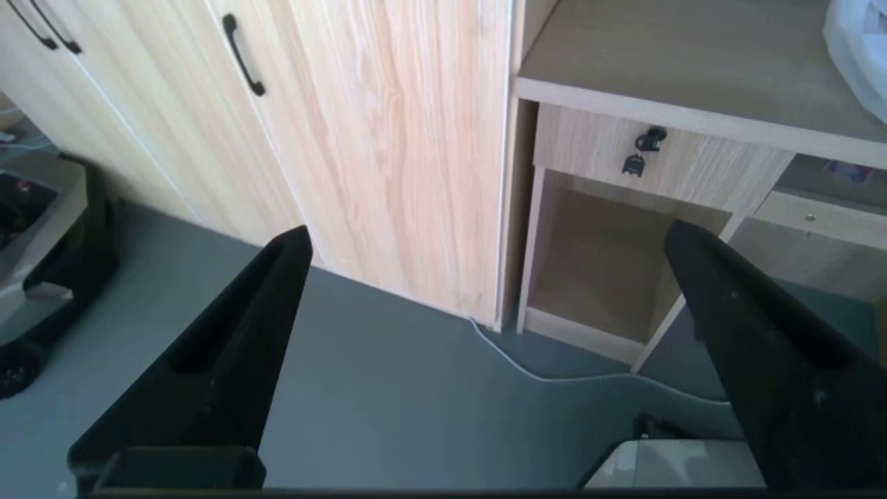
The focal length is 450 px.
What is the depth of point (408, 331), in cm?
112.5
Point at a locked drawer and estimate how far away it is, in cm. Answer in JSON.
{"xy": [707, 171], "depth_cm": 57.5}
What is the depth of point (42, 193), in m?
1.099
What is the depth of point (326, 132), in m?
0.732
